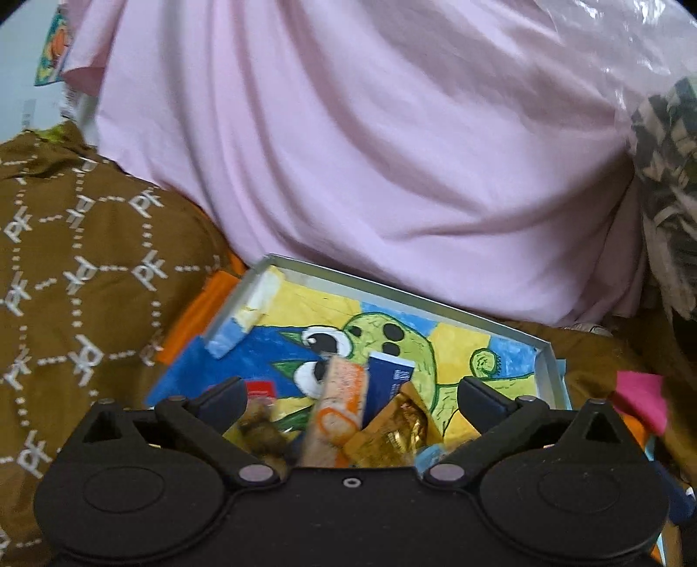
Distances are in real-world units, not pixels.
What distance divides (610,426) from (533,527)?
0.049m

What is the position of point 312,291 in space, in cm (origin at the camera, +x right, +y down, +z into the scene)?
(-4.3, -1.0, 35.8)

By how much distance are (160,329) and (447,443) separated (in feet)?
0.880

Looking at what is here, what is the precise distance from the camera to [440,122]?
32.4cm

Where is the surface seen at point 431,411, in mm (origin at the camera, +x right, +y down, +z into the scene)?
(72, 101, 282)

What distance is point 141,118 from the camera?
29.6 cm

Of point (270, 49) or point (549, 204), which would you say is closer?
point (270, 49)

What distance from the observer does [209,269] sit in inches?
11.90

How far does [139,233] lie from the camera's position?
240 mm

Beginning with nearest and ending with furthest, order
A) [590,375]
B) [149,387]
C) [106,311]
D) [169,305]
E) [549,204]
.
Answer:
[106,311], [149,387], [169,305], [590,375], [549,204]

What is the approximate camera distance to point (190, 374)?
0.232 m

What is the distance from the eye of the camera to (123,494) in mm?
42

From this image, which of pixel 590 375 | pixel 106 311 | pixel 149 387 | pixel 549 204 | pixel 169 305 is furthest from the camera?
pixel 549 204

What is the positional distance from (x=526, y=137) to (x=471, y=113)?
7.8 centimetres

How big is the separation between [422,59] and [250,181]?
0.810 ft

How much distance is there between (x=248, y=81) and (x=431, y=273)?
310 millimetres

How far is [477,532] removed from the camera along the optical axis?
4.1 centimetres

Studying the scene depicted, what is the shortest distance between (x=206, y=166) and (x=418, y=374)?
0.315 m

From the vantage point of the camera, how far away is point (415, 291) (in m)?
0.363

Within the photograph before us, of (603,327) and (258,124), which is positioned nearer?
(258,124)

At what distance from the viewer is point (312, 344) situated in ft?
1.025

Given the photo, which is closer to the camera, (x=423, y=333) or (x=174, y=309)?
(x=174, y=309)

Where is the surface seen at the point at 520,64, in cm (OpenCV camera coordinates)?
(20.4, -28.5, 27.7)
